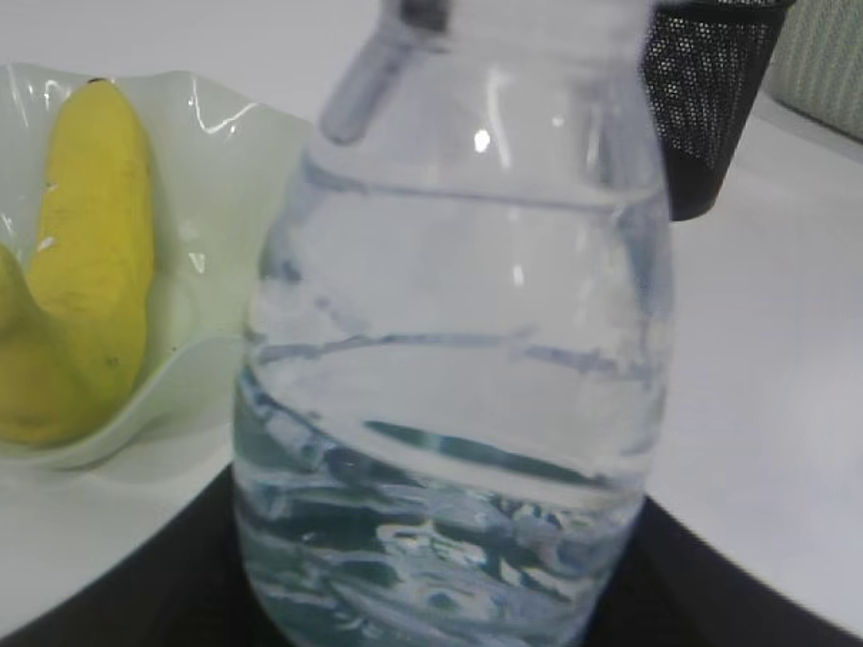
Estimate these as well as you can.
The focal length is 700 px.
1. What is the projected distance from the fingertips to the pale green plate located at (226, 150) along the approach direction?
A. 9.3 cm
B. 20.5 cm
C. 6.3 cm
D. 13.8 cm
B. 20.5 cm
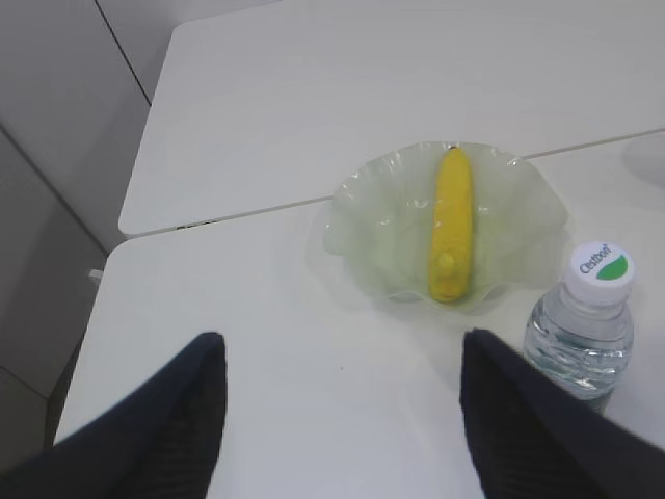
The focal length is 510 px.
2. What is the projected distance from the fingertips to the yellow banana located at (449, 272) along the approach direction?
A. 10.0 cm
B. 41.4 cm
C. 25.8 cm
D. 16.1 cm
C. 25.8 cm
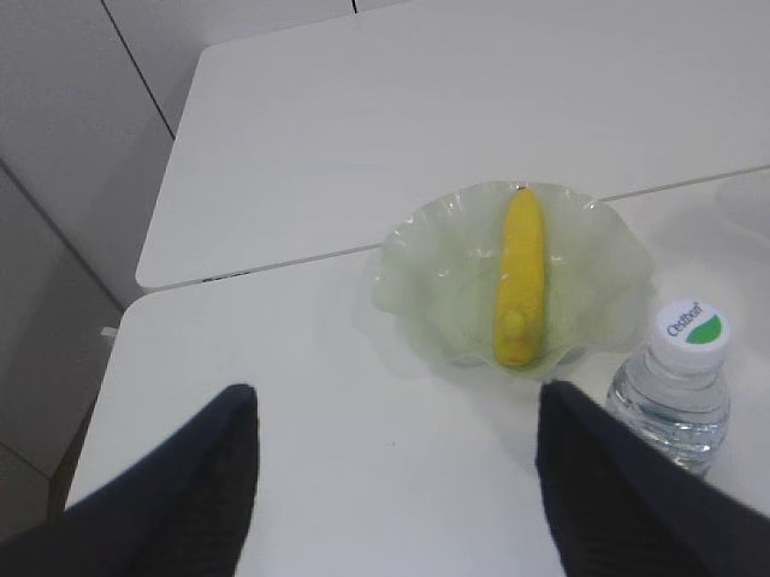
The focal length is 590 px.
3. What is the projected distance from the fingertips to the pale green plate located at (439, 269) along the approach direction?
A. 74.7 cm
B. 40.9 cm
B. 40.9 cm
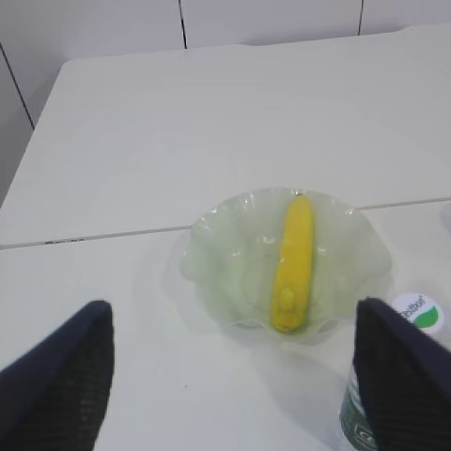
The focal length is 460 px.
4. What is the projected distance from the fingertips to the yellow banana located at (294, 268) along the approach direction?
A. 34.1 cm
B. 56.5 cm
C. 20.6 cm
A. 34.1 cm
